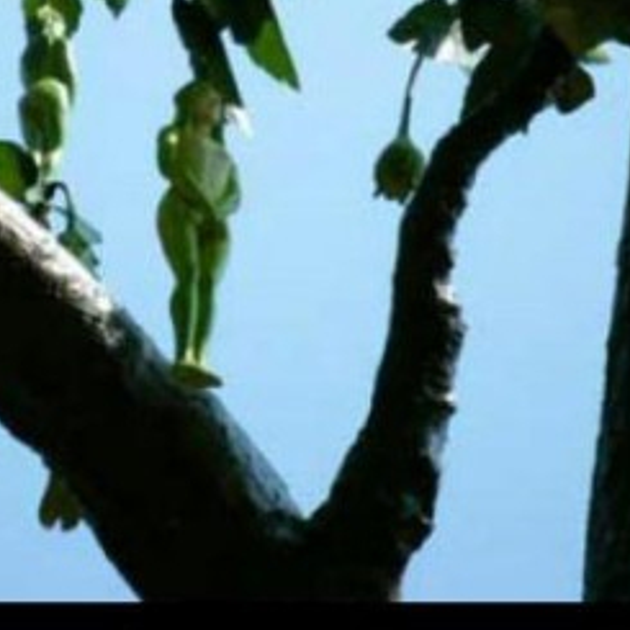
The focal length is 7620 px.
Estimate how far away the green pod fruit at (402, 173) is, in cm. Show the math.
Edge pixels: (399, 135), (399, 203)
True size ≈ 5.7 cm
Size in pixels = 203 - 135 = 68 px
Depth = focal length · true size / size in pixels = 7620 · 5.7 / 68 = 638.7 cm
